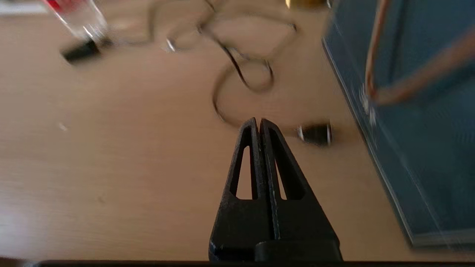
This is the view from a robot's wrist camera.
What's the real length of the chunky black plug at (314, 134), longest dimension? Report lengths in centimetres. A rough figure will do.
Estimated 4 centimetres.

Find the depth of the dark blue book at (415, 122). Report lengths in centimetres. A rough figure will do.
I'd estimate 21 centimetres.

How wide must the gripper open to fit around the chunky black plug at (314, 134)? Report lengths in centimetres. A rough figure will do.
Looks like 3 centimetres.

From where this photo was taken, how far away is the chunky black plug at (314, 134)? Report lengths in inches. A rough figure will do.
12 inches.

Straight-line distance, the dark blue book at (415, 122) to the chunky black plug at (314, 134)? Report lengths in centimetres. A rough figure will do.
roughly 11 centimetres

